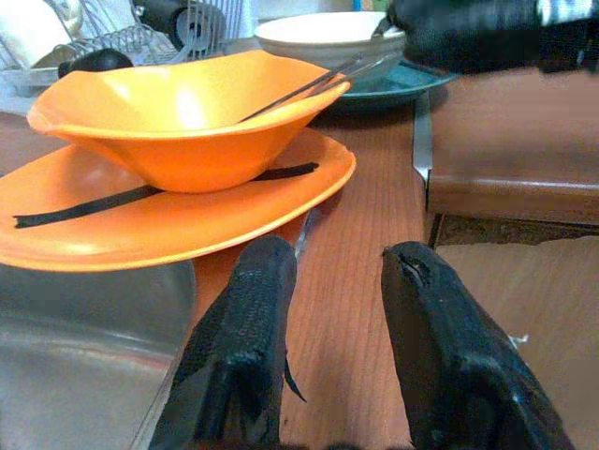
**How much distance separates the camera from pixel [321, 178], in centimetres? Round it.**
22

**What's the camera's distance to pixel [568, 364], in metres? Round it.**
0.39

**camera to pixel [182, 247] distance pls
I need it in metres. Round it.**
0.17

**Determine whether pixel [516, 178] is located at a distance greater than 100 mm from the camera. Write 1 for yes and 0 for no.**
1

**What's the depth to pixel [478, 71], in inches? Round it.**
7

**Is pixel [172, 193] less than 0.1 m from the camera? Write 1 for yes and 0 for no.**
0

